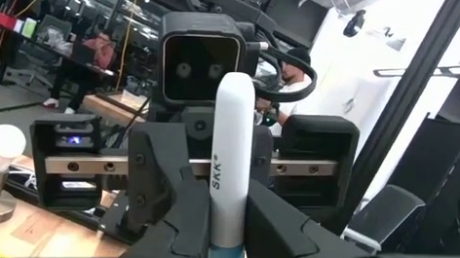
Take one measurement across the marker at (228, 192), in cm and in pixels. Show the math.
True size ≈ 1.1 cm
Endpoints: (210, 192), (247, 194)
Size in the image = √((247 - 210)² + (194 - 192)²) = 37 px
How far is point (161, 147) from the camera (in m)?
0.158
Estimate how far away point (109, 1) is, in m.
4.045
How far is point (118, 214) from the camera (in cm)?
66.0
